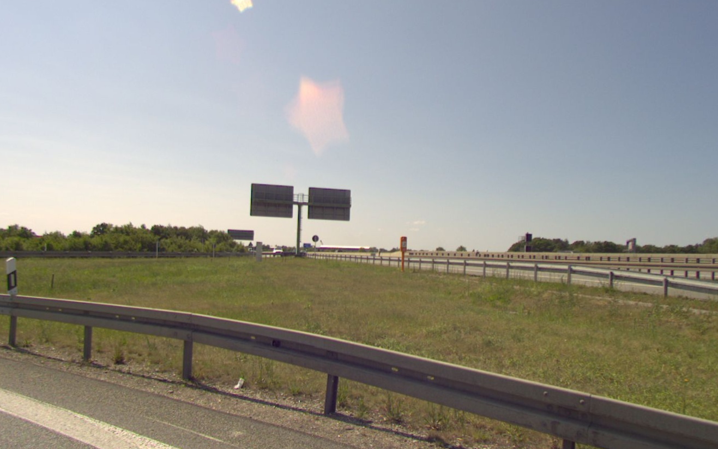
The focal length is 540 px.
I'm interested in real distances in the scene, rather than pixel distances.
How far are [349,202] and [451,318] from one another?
213 ft

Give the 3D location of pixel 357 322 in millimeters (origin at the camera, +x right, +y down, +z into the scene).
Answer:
(-28, 1733, 9854)

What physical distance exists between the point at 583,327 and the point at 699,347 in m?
2.15

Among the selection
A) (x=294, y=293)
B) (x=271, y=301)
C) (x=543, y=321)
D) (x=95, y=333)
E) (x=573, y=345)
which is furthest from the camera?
(x=294, y=293)

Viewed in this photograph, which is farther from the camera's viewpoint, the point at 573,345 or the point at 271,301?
the point at 271,301

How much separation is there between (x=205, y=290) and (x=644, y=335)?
12746 mm

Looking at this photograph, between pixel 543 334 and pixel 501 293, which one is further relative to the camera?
pixel 501 293

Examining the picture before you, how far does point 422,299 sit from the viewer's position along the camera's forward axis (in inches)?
588

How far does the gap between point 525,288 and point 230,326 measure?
34.0 feet

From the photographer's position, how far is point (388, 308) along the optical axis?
12.2 metres

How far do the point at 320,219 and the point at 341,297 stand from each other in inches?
2336

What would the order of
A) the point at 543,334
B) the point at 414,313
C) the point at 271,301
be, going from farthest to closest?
the point at 271,301
the point at 414,313
the point at 543,334

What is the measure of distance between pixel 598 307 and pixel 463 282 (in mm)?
8291

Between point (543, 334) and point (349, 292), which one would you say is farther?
point (349, 292)

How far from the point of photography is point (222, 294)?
50.2 feet

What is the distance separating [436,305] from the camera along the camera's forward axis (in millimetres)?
13544

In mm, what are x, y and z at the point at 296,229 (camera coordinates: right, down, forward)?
(-8437, 661, 72779)

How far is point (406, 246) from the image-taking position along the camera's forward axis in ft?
99.6

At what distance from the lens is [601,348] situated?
762 centimetres

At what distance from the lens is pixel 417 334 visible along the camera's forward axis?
29.2 ft

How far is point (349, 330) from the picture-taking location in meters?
9.30

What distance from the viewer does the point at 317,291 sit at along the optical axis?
1762 centimetres

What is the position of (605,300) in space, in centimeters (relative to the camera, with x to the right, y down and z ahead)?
(599, 182, 1362)
